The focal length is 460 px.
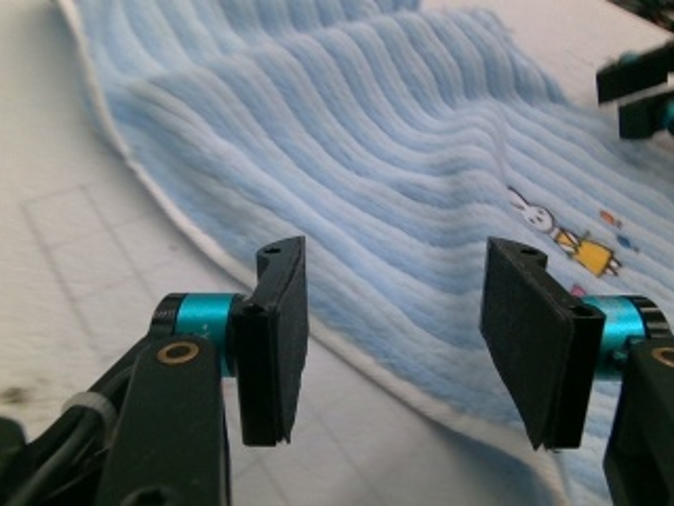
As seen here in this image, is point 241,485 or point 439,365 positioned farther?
point 439,365

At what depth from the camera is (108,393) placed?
67 millimetres

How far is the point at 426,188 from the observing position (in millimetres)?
202

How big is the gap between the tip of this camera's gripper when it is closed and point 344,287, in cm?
5.1

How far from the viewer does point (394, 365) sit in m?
0.147

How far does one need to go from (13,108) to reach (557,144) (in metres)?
0.274

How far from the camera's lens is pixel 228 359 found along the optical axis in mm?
77

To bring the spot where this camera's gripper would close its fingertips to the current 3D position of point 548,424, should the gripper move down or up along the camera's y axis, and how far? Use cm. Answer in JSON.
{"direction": "down", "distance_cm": 2.1}

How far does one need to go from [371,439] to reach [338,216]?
0.286 ft

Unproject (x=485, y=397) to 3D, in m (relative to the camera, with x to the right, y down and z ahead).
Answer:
(0.048, 0.046, 0.145)

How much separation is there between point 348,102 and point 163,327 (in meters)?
0.176

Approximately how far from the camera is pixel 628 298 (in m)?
0.080

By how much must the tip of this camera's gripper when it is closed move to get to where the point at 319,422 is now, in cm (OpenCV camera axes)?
(-1.8, 4.1, 1.8)

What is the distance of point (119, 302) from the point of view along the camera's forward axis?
144mm

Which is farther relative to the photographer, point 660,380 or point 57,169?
point 57,169

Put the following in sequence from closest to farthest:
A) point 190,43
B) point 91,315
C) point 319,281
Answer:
point 91,315 → point 319,281 → point 190,43

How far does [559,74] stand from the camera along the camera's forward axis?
334mm

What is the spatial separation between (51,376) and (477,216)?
0.522 feet

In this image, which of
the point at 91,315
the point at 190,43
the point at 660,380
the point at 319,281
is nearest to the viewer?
the point at 660,380

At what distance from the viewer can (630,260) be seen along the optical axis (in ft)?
0.677

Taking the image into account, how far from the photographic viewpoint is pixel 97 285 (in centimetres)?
14.6

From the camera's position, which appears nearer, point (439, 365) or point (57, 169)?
point (439, 365)

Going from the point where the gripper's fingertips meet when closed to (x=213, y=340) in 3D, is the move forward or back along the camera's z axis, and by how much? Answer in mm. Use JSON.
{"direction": "back", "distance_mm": 37}

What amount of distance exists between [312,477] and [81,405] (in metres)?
0.075

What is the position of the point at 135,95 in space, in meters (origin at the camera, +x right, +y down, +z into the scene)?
(-0.081, -0.063, 0.187)

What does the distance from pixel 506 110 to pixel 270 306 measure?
249 mm

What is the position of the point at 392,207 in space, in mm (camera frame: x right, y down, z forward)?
(24, -19, 194)
